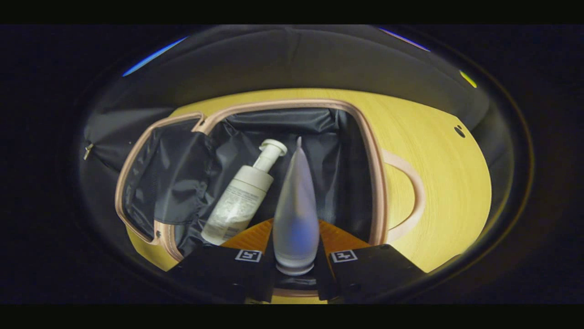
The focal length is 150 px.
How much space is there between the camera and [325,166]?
0.19 meters

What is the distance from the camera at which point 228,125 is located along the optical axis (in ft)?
0.69

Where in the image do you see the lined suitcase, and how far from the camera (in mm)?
[375, 173], 125 mm

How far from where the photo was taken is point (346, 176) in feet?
0.56

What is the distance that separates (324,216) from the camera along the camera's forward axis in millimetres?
162

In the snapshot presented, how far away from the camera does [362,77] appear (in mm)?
251

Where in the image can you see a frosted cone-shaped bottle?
[295, 192]

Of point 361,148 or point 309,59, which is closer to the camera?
point 361,148

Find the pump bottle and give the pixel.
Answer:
(239, 196)

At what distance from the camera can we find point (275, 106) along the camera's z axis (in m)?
0.20

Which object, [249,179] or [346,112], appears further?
[346,112]

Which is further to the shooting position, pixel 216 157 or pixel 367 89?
pixel 367 89

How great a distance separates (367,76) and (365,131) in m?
0.24

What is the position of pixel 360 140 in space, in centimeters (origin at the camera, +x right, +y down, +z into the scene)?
(8.2, -3.9, 15.8)

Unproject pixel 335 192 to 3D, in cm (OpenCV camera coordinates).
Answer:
(5.4, 3.4, 17.5)

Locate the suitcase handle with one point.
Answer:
[417,196]

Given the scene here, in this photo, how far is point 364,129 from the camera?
15.2 centimetres

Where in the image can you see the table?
(442, 164)

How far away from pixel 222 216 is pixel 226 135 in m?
0.15

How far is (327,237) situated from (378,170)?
0.09 metres

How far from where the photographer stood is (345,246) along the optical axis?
81mm

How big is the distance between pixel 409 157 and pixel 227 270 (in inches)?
11.30
